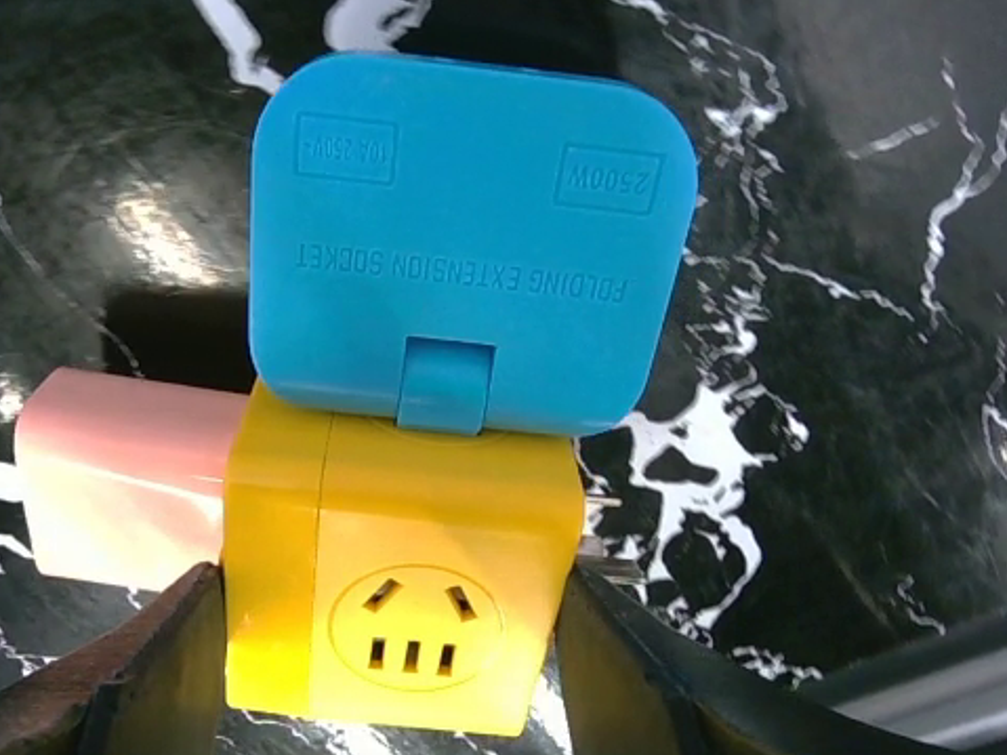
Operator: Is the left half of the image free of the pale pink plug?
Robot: no
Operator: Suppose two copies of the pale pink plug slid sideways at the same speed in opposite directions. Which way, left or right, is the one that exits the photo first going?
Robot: left
